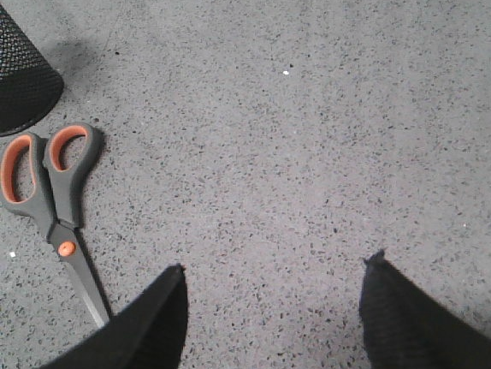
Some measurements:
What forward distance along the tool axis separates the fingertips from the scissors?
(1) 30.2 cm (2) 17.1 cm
2
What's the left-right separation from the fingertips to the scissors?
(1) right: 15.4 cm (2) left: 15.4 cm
2
